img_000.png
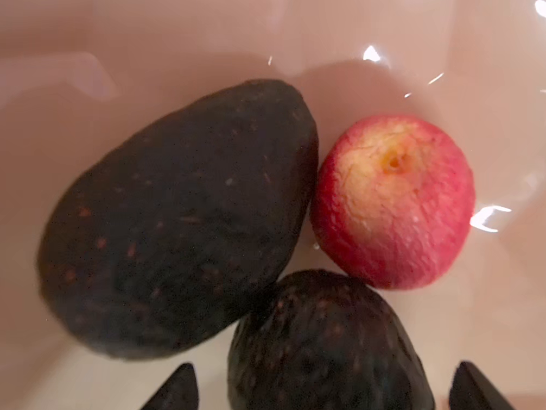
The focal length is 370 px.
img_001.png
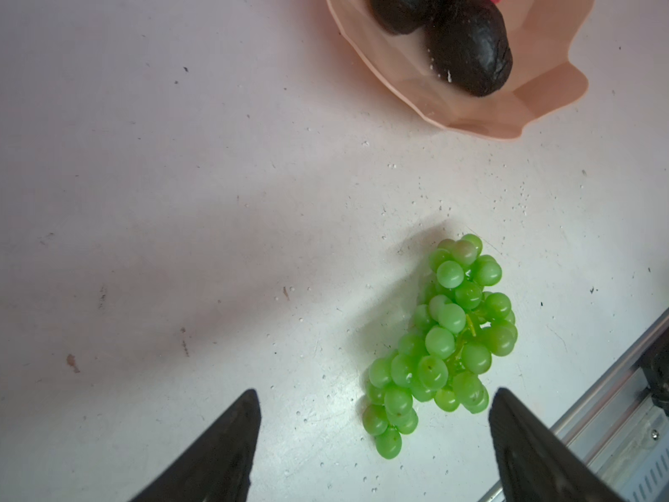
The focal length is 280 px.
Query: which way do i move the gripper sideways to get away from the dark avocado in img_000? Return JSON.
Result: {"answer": "right"}
